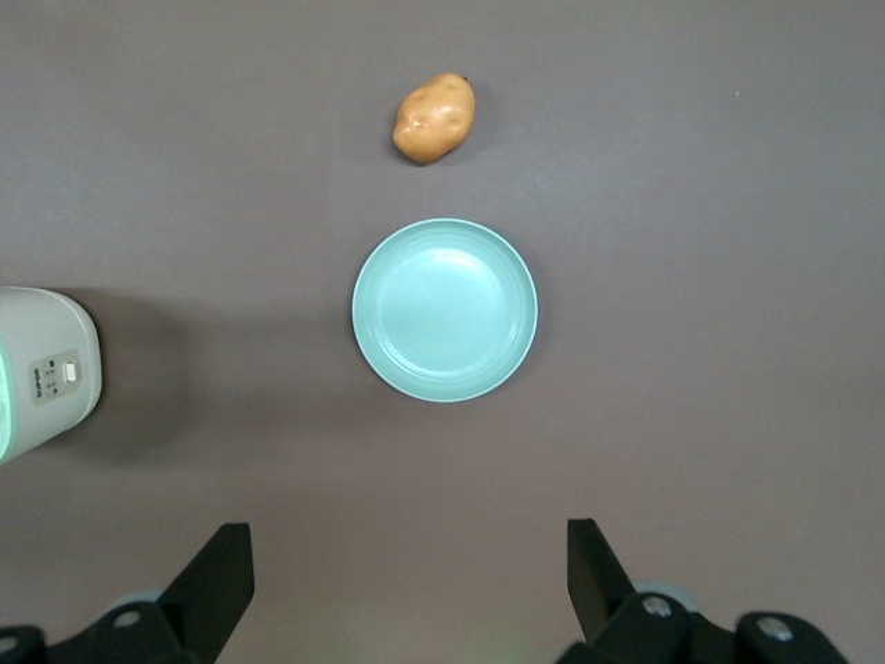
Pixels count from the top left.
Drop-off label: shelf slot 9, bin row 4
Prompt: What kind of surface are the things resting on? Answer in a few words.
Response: A plain, smooth grey surface.

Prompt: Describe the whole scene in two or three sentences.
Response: A turquoise plate sits near the middle of a plain grey surface, with a light brown potato above it. A white appliance with a small control panel is partly visible at the left edge. Two black gripper fingers reach in from the bottom of the picture.

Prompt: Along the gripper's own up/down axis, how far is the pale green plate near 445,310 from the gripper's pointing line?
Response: Up: 22 millimeters

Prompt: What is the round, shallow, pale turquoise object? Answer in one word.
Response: Plate

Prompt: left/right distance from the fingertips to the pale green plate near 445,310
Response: Right: 4 millimeters

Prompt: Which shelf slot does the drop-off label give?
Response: The label gives shelf slot 9.

